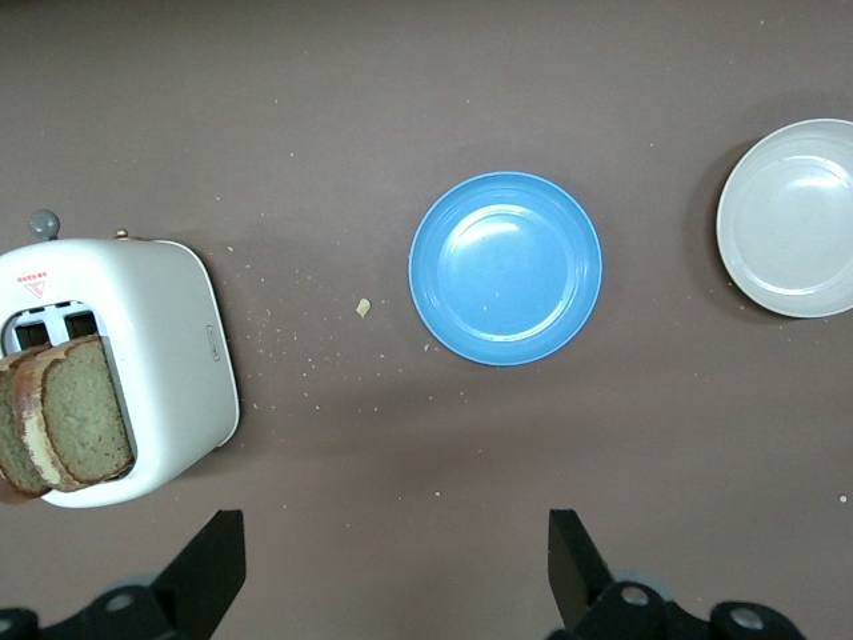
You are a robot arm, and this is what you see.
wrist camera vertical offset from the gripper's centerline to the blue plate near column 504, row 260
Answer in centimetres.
Relative to where the jaws point in the wrist view, the blue plate is 9.7 cm up.
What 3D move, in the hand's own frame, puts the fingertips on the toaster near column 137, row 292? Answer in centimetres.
To bring the fingertips to the toaster, the gripper must move 23.2 cm left, 6.6 cm up and 26.7 cm forward.
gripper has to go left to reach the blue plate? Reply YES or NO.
NO.
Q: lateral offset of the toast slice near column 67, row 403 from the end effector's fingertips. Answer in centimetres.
The left/right displacement of the toast slice near column 67, row 403 relative to the tool tip is 25.3 cm left.
